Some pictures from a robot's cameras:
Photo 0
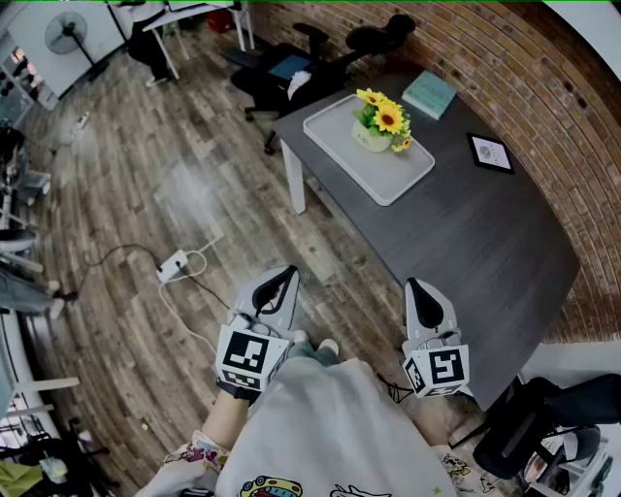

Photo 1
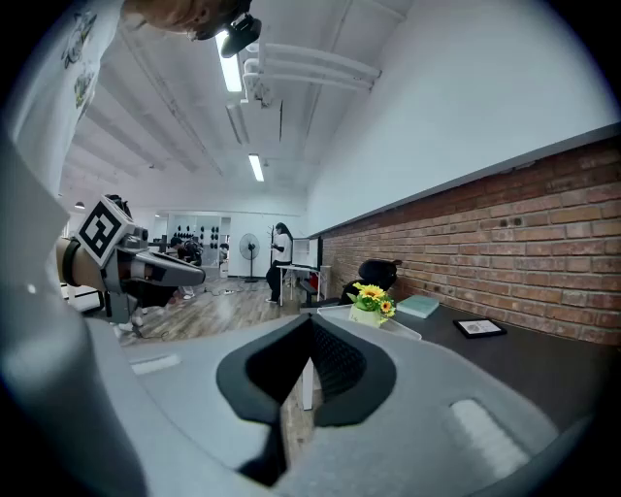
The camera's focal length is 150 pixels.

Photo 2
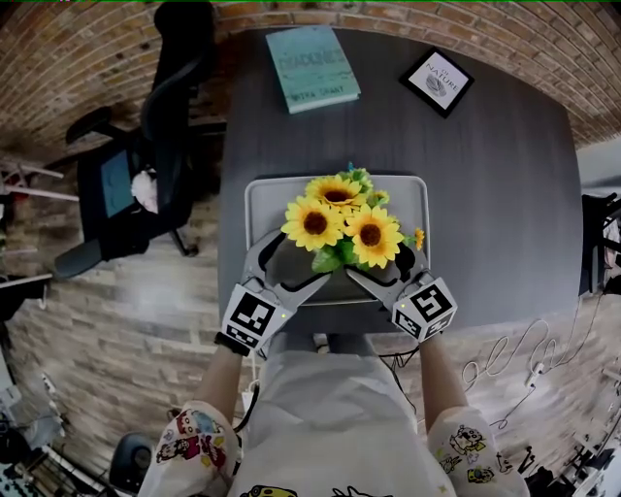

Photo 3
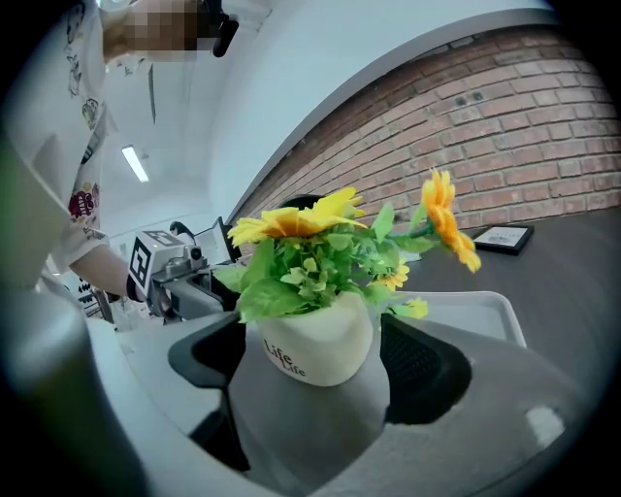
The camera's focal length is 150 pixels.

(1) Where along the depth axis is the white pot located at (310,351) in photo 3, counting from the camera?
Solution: The white pot located at (310,351) in photo 3 is at a depth of 0.10 m.
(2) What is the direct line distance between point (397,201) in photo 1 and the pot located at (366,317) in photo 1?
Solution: The direct distance between point (397,201) in photo 1 and the pot located at (366,317) in photo 1 works out to 0.83 m.
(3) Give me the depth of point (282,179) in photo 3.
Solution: The depth of point (282,179) in photo 3 is 1.05 m.
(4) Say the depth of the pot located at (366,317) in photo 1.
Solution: The pot located at (366,317) in photo 1 has a depth from the camera of 0.48 m.
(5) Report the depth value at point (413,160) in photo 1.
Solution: Point (413,160) in photo 1 is at a depth of 0.74 m.
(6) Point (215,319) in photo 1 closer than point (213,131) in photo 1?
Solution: Yes
